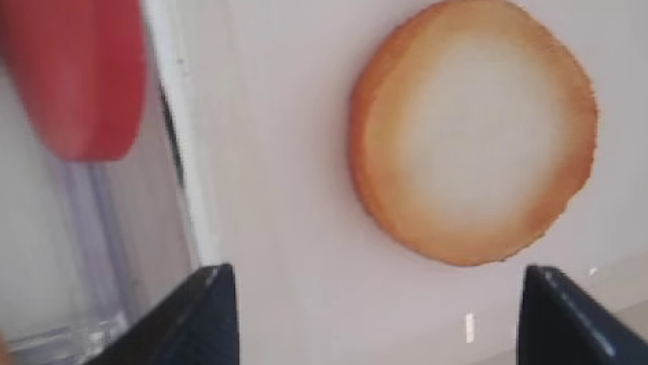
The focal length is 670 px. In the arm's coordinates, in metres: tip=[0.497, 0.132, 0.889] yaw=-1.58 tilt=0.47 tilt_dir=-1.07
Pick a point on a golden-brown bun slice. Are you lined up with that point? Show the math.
Golden-brown bun slice: at (473, 108)
Where the gripper would land: (239, 177)
Gap right in the picture ≈ 0.079 m
Gap up in the picture ≈ 0.020 m
Picture right, in the arm's axes = (cos(yaw), sin(yaw)) = (cos(-1.58), sin(-1.58)) = (-0.009, -1.000)
Picture up, in the arm's axes = (-sin(yaw), cos(yaw)) = (1.000, -0.009)
Move = gap right × picture right + gap up × picture up = 0.079 × (-0.009, -1.000) + 0.020 × (1.000, -0.009) = (0.019, -0.079) m
Goal = tip + move = (0.497, 0.132) + (0.019, -0.079) = (0.516, 0.053) m
Distance to move = √(0.019² + (-0.079)²) = 0.081 m
Lined up (within 0.02 m)? 0.081 ≥ 0.02, so no
